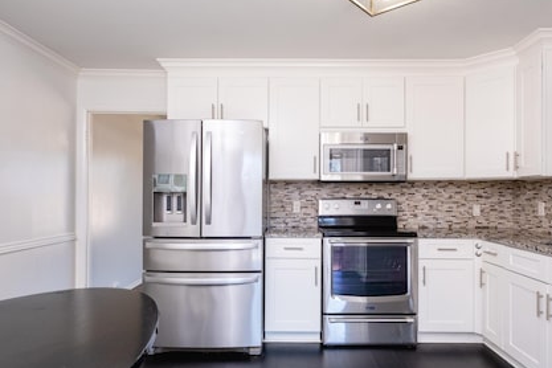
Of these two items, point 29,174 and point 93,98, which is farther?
point 93,98

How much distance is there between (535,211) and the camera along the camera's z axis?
9.36 ft

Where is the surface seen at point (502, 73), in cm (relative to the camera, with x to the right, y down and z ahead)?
(186, -91, 283)

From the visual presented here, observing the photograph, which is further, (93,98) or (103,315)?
(93,98)

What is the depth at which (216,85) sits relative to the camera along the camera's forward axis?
333cm

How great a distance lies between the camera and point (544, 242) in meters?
2.14

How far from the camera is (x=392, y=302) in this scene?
2.78 m

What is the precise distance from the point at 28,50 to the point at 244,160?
1824 mm

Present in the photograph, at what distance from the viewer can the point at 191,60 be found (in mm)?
3313

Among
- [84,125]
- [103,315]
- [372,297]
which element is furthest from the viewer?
[84,125]

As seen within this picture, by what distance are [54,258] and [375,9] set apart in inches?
124

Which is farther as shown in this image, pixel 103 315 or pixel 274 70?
pixel 274 70

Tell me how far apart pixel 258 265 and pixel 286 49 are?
170 centimetres

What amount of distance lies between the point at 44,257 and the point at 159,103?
162cm

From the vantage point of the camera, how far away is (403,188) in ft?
11.0

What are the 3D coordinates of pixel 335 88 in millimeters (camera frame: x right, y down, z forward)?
(535, -828, 3193)

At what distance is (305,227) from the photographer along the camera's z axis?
3427 mm

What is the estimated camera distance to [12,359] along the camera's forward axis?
3.19 feet

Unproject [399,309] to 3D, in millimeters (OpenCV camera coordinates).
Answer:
(985, 994, 2774)

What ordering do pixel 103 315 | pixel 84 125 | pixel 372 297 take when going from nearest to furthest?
pixel 103 315
pixel 372 297
pixel 84 125

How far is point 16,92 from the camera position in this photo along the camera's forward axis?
119 inches

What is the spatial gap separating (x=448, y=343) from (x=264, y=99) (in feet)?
8.37

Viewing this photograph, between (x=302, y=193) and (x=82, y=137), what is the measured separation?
2095 mm
